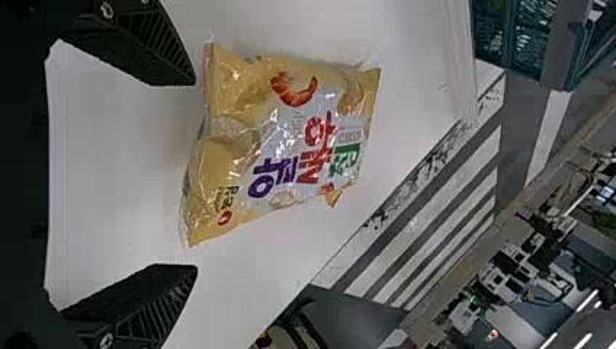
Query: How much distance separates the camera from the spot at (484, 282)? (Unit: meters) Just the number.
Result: 7.93
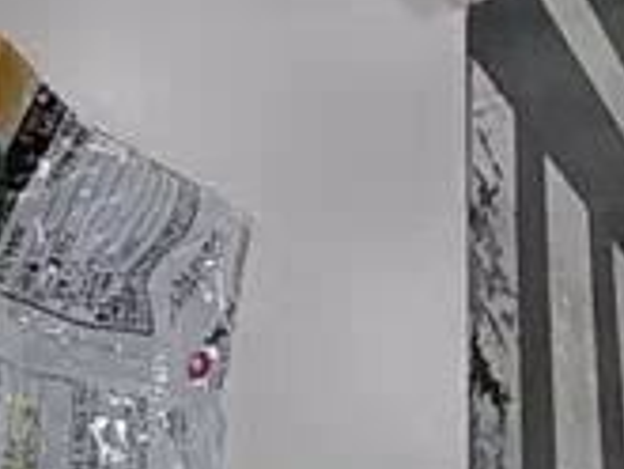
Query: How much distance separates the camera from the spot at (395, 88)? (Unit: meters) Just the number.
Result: 0.52
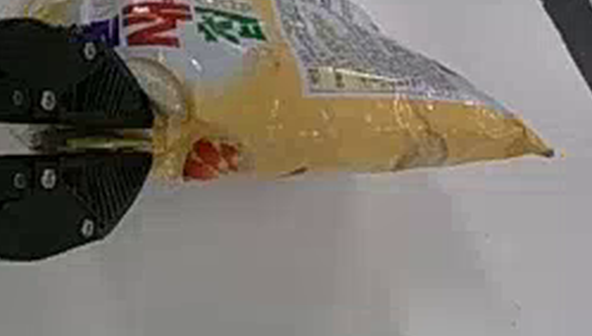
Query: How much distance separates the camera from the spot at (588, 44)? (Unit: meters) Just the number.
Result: 1.99
